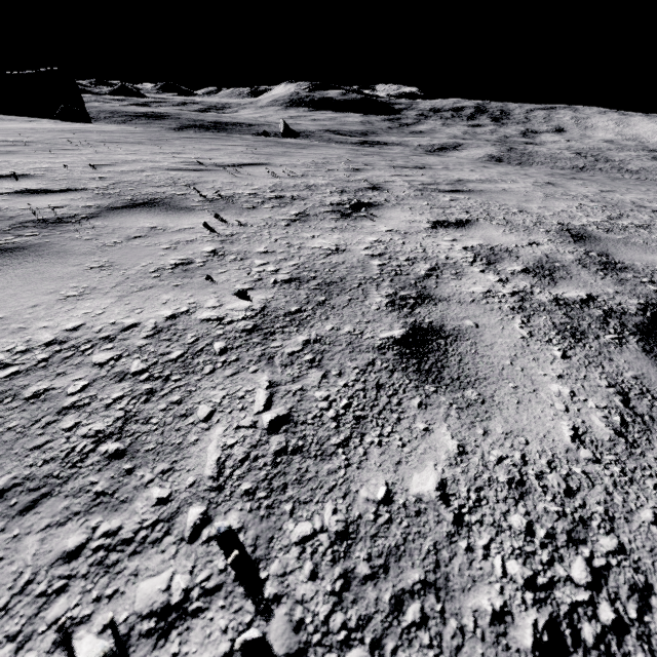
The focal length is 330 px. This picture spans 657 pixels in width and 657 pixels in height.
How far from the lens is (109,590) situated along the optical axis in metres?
0.62

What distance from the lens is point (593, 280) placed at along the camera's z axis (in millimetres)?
2062

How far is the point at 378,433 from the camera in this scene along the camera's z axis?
0.95 metres

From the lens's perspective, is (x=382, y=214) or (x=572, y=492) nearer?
(x=572, y=492)

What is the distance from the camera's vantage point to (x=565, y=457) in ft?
3.00

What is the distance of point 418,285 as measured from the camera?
1848 mm

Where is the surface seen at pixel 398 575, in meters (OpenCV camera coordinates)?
(0.14, 0.50, 0.66)

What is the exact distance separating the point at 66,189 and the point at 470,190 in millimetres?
5480

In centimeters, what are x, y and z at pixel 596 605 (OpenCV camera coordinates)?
(52, 54, 64)

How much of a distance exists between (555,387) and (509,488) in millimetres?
509

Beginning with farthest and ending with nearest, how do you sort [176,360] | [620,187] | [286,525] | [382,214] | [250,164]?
[620,187] → [250,164] → [382,214] → [176,360] → [286,525]

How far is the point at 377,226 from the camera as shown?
2965mm

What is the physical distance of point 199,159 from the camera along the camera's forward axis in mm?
6586

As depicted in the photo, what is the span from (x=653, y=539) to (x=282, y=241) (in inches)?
89.9

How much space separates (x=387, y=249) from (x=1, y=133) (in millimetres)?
13576

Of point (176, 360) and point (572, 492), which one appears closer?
point (572, 492)

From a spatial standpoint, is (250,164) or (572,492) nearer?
(572,492)

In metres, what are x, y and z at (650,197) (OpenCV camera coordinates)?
(6.04, -2.46, 6.17)

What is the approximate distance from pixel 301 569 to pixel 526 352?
1.14m

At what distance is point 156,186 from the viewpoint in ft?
12.8

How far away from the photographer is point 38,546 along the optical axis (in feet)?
2.21

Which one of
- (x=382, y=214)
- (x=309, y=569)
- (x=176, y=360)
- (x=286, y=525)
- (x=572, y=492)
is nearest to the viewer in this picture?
(x=309, y=569)

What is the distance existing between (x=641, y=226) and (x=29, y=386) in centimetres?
537
